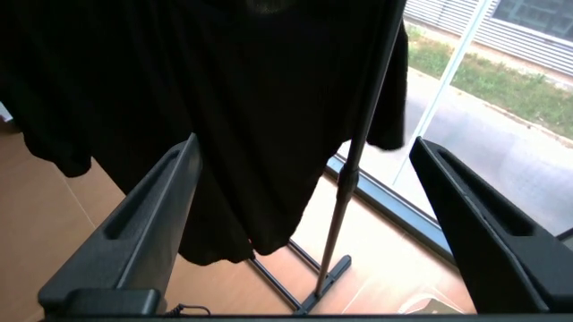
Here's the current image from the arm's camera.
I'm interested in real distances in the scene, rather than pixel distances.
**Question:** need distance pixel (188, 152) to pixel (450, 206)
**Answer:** Straight-line distance, pixel (188, 152) to pixel (450, 206): 11.2 cm.

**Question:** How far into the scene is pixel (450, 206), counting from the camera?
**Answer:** Relative to the camera, pixel (450, 206) sits at a depth of 11.0 cm.

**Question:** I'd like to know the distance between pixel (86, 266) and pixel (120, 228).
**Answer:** The real-world distance between pixel (86, 266) and pixel (120, 228) is approximately 1.5 cm.

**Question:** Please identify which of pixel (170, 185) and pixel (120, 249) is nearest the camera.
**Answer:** Between pixel (170, 185) and pixel (120, 249), the one more in the foreground is pixel (120, 249).

